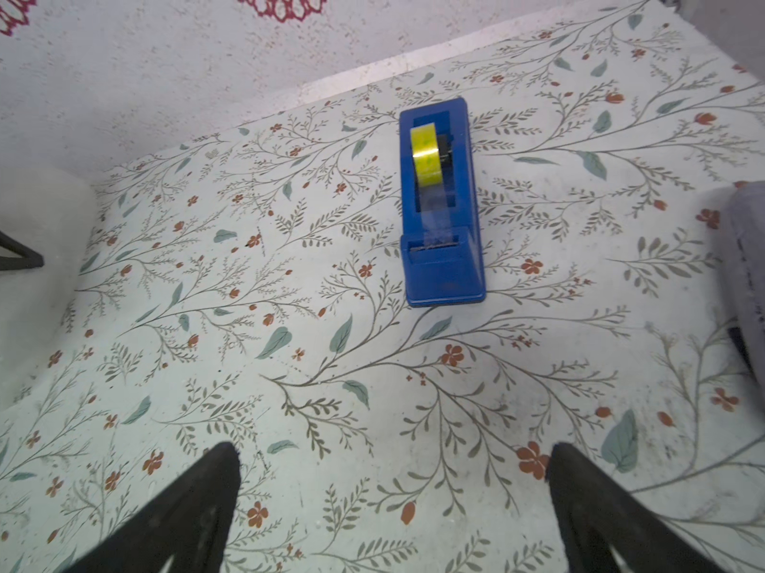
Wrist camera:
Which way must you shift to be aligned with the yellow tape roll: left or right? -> right
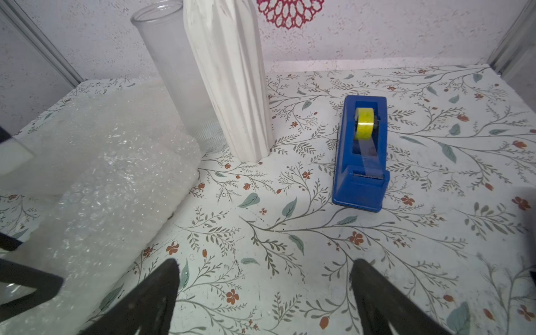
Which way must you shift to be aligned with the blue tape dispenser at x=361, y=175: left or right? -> right
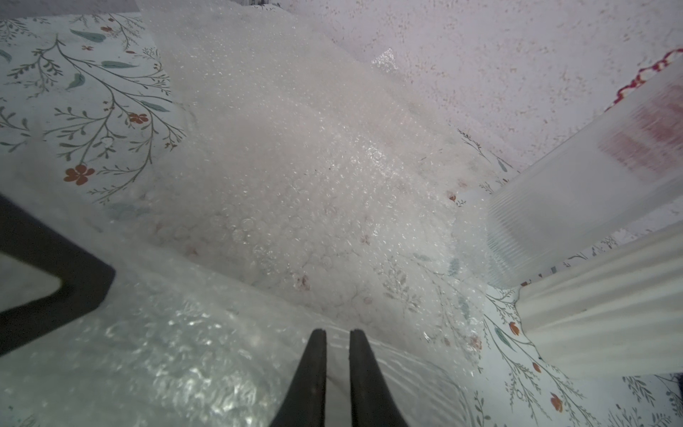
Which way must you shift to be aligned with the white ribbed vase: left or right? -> right
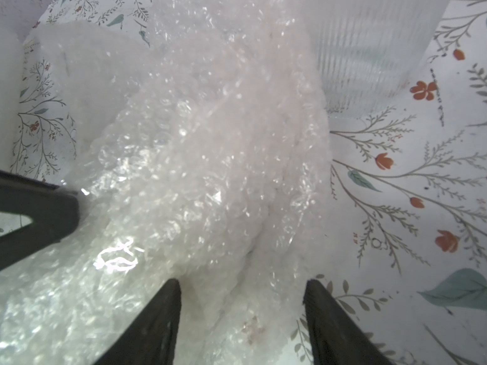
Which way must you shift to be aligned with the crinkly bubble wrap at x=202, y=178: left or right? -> left
